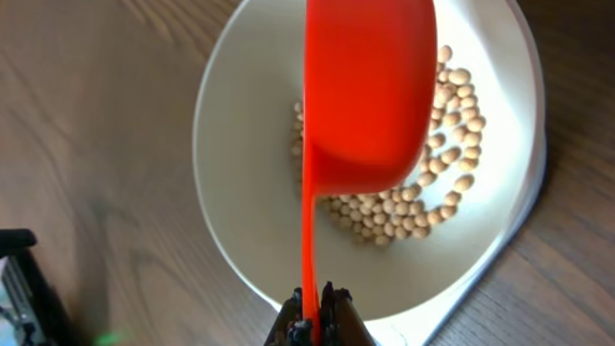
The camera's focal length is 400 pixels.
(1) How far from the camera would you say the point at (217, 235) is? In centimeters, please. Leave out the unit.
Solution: 20.7
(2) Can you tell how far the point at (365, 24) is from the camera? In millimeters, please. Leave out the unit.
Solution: 92
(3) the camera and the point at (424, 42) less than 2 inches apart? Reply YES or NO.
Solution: NO.
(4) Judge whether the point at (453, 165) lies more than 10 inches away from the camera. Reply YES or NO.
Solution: NO.
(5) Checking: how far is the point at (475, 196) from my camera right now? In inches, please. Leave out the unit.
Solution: 7.6
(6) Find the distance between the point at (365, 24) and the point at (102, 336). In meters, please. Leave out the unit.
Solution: 0.497
